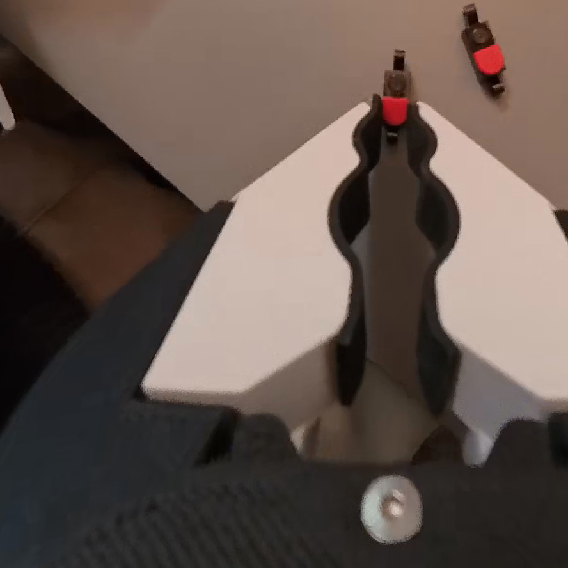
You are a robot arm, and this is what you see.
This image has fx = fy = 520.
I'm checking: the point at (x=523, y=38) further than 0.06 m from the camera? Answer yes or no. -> yes
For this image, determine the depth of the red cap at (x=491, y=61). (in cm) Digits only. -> 13.0
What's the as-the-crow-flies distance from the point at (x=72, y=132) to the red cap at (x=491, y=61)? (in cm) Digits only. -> 19.4
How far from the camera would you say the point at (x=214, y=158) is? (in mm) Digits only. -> 167
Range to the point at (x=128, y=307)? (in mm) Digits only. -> 85
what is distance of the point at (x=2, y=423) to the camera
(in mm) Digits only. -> 221
